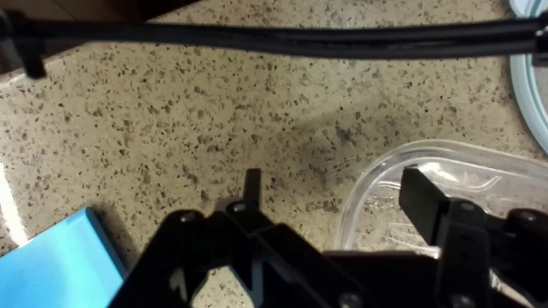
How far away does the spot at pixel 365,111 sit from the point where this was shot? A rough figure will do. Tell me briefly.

Roughly 21cm.

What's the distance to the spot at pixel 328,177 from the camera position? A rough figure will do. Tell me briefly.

Maybe 20cm.

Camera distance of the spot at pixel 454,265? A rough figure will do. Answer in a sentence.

It's 8cm away.

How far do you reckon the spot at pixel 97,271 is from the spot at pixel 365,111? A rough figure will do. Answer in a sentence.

That's roughly 19cm.

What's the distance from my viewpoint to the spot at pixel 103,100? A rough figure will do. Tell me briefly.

Looks like 20cm.

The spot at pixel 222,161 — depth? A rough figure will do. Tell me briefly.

Close to 20cm.

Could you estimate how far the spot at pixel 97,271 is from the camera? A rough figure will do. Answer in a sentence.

It's 19cm away.

